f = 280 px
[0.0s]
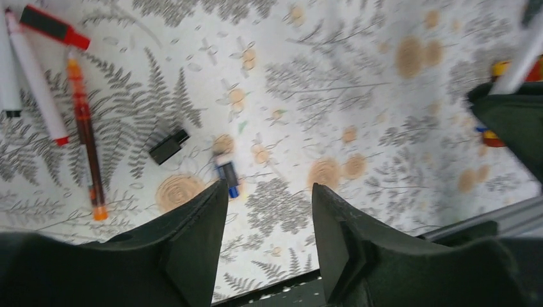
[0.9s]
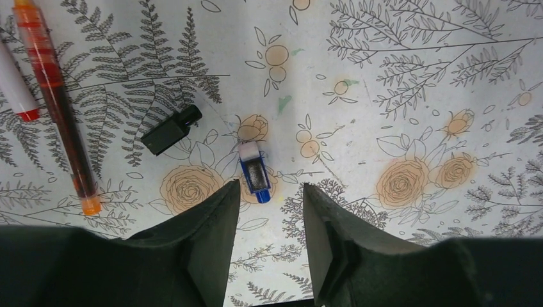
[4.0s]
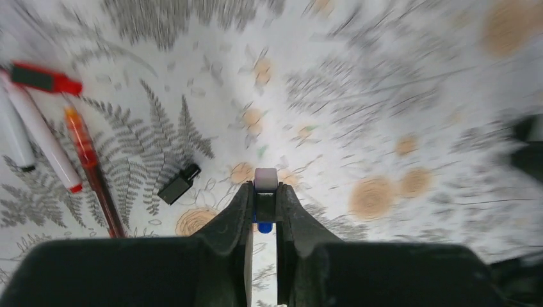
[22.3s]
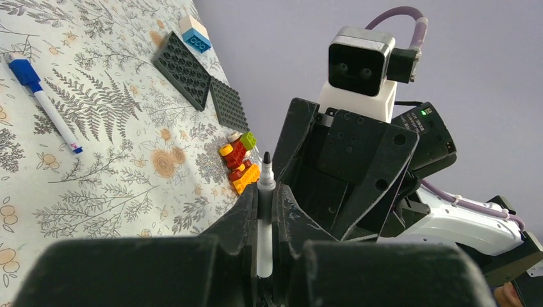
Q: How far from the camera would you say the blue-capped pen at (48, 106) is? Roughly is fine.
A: 28cm.
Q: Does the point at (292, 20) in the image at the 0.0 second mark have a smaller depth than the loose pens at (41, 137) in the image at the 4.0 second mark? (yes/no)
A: No.
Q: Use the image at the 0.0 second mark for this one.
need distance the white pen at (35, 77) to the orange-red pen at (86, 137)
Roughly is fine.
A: 5cm.
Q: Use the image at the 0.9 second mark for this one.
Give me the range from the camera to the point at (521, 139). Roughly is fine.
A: 20cm.
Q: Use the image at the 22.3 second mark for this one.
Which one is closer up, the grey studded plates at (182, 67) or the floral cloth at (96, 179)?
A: The floral cloth.
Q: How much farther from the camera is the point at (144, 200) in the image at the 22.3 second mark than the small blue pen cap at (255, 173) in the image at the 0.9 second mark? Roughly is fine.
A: 19cm.
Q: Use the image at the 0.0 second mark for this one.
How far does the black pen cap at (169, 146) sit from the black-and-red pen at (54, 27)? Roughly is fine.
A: 10cm.
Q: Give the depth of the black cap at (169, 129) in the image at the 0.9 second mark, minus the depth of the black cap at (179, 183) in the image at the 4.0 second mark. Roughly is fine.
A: -5cm.
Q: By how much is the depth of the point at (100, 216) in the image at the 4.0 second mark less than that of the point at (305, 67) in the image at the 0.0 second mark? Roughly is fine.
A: 6cm.
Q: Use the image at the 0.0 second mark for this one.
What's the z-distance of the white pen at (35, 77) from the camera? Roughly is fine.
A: 17cm.
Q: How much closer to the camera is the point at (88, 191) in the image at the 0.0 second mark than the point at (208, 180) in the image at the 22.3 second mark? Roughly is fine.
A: 29cm.
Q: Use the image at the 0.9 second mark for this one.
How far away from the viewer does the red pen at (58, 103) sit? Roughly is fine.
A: 14cm.
